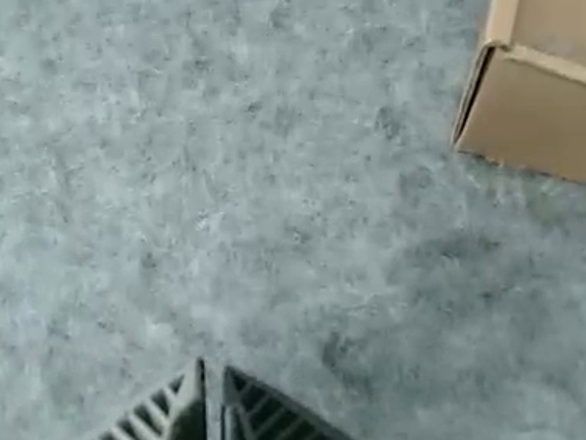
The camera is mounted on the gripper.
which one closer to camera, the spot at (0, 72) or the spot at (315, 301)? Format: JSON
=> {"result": "spot at (315, 301)"}
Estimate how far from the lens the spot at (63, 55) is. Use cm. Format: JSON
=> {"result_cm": 20.1}
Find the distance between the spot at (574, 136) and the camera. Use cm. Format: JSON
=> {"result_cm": 16.9}
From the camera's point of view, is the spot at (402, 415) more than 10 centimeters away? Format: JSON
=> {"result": true}
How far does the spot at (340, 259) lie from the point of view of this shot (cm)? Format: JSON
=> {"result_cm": 17.1}
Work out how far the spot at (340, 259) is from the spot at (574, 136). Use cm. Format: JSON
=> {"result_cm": 6.2}
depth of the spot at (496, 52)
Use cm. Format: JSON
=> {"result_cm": 15.6}
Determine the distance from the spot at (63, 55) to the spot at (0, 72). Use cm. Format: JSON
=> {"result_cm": 1.8}
